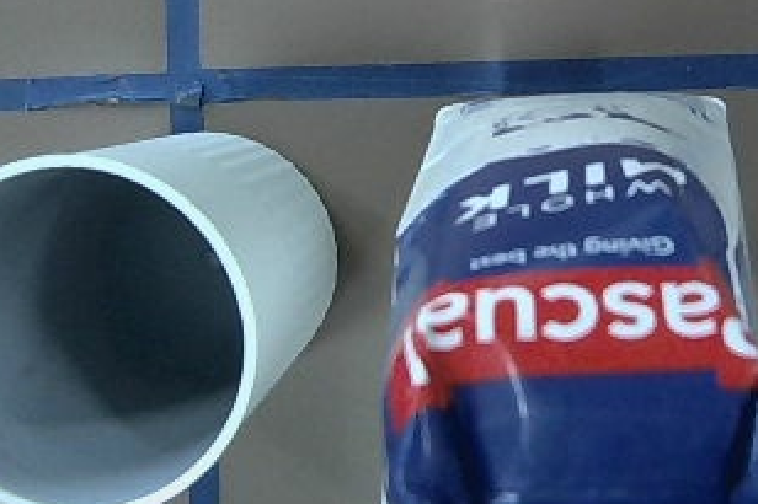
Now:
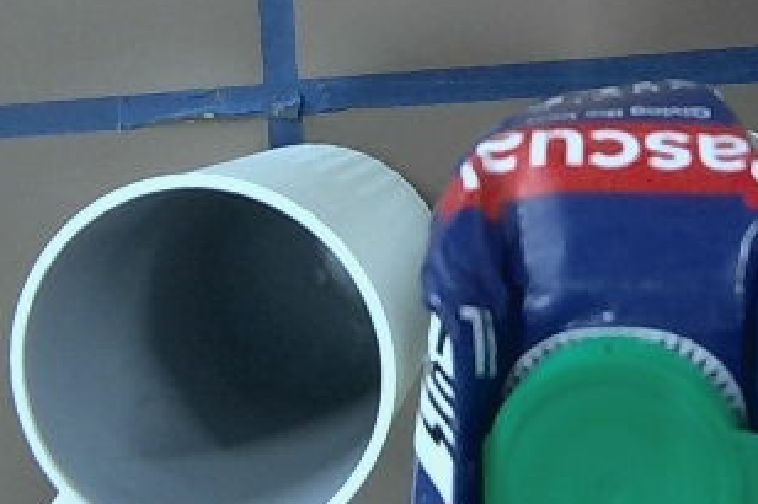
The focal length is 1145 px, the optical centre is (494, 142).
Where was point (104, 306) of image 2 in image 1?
out of view
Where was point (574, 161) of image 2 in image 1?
moved
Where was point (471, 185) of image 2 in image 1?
moved
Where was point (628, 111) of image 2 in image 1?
moved
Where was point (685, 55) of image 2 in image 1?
[569, 63]
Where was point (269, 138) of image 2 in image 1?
[170, 124]
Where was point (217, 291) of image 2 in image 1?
[112, 270]
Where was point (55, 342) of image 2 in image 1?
out of view
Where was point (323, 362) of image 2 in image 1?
[213, 342]
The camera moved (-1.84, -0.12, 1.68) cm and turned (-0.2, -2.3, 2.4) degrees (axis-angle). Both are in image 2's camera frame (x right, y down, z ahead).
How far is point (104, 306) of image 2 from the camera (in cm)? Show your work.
Same point in image 1: out of view, so can't triangulate
Depth ≈ 27.1 cm
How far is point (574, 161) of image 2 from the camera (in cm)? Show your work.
Same point in image 1: it moved, so can't triangulate
Depth ≈ 15.8 cm
